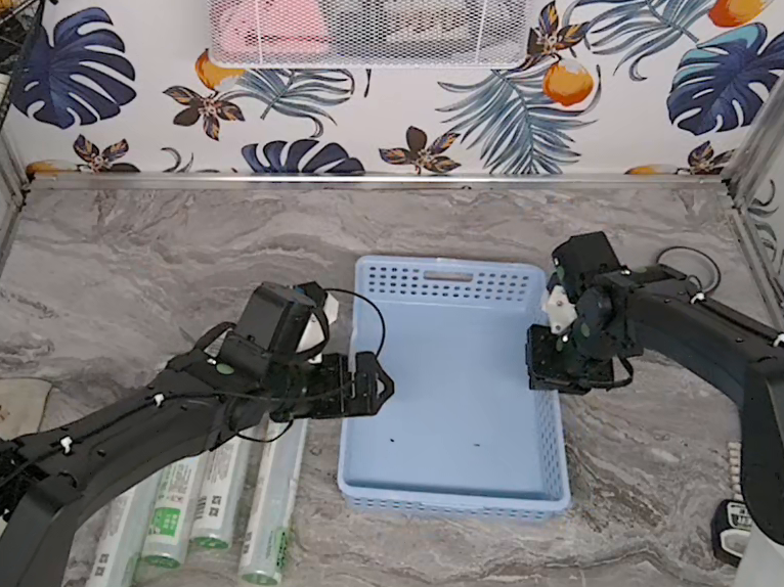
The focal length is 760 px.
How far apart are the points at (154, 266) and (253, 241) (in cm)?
15.2
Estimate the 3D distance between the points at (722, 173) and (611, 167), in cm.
18.6
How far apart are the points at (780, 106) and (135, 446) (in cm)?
105.2
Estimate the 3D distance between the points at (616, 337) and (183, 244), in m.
0.663
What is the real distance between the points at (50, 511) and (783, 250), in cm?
113.3
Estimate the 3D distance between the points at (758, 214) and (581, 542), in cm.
67.0
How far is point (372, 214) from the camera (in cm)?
119.7
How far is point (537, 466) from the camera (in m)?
0.931
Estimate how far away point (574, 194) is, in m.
1.231
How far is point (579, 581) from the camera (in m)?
0.851
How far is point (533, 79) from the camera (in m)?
1.122
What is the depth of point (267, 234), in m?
1.175
